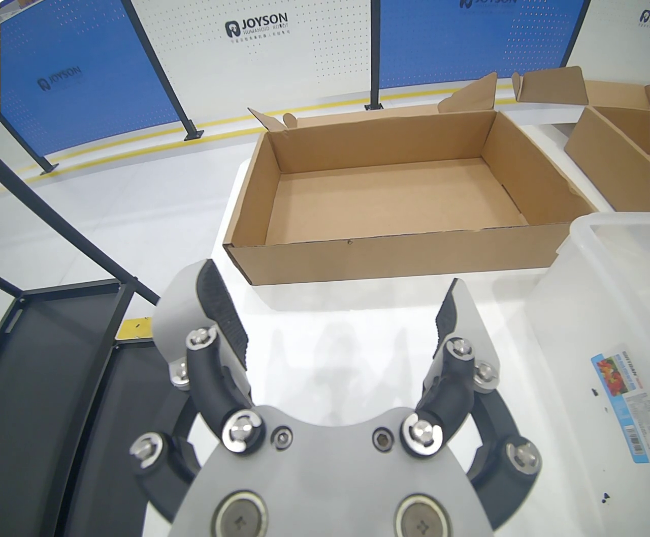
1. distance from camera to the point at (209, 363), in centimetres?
~7.9 centimetres.
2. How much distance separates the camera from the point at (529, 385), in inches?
~7.2 inches.
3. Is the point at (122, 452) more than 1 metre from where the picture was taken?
No.
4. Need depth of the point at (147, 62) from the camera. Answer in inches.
~54.6 inches.
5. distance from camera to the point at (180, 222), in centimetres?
~124.6 centimetres.
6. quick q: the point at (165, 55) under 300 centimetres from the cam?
Yes.
